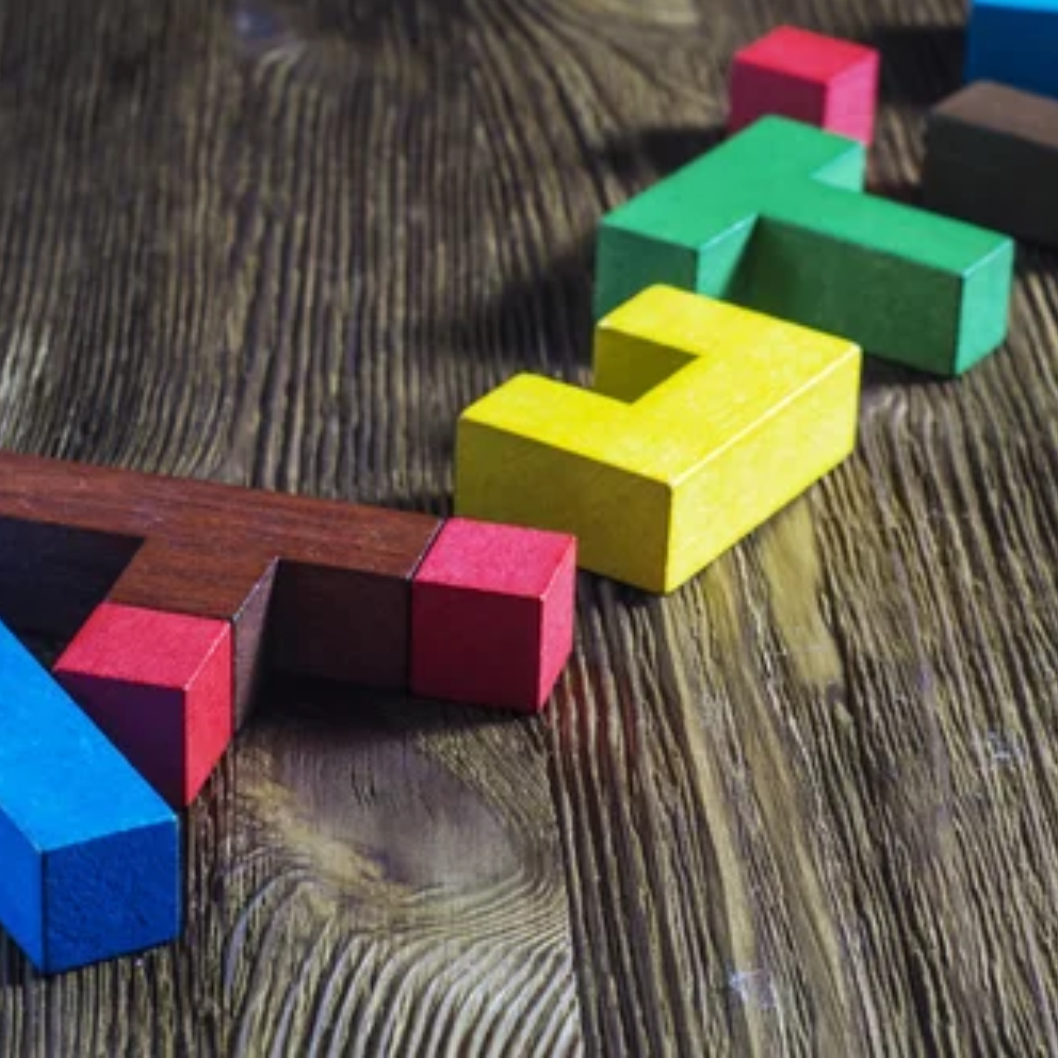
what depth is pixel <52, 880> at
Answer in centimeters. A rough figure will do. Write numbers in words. fifty-six centimetres
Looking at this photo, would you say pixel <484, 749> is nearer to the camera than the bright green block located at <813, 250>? yes
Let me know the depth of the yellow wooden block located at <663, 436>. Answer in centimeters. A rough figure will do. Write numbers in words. sixty-five centimetres
